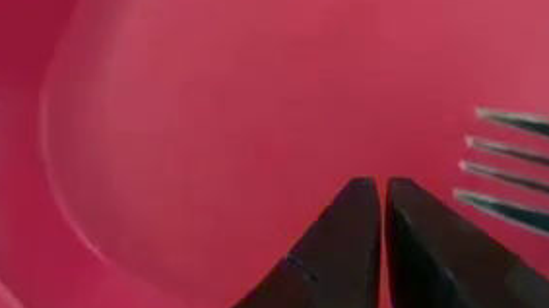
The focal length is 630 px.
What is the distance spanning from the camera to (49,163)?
185mm

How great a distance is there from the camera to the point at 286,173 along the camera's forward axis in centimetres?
16.9

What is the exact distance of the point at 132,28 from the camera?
178 millimetres

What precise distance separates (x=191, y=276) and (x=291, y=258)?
10.4cm

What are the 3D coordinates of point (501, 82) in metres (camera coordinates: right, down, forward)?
(0.058, -0.018, 0.156)

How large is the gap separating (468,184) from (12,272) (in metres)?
0.12

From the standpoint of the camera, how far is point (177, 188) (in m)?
0.18

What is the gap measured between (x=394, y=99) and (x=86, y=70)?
8.8 centimetres

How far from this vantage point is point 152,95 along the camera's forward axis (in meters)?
0.18

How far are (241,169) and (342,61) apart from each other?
40mm

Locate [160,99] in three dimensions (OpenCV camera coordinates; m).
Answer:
(-0.031, -0.015, 0.177)

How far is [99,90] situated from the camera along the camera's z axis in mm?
181

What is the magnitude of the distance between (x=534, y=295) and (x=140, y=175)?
0.13 metres

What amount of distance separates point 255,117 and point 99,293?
0.06 meters

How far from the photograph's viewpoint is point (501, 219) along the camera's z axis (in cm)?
15.6

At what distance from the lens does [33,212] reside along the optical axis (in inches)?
7.07

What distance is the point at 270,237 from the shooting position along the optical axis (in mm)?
170

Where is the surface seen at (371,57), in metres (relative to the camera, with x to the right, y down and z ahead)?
(0.026, -0.026, 0.163)
